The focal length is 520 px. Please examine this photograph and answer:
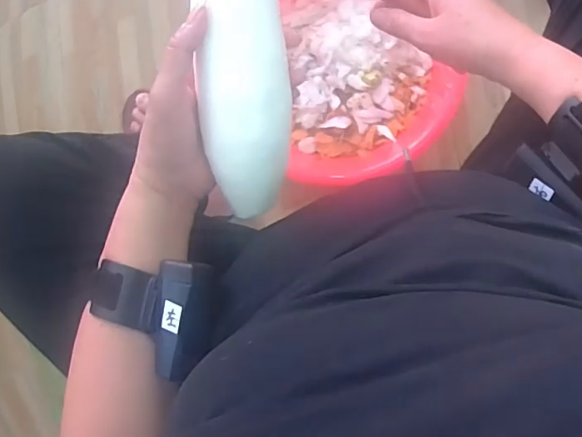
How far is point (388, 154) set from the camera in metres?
0.651

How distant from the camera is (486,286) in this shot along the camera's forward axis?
20.8 cm

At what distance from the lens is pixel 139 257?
309mm

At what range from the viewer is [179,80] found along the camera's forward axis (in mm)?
297

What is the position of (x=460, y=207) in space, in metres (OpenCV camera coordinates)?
(0.091, -0.006, 0.264)

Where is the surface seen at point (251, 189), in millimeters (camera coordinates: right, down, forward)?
(-26, -18, 328)

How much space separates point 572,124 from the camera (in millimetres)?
258

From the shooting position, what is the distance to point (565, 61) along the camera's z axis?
0.876 feet

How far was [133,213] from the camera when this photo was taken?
0.315m

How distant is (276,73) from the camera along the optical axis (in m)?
0.314

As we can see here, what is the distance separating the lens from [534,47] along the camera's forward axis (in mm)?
278
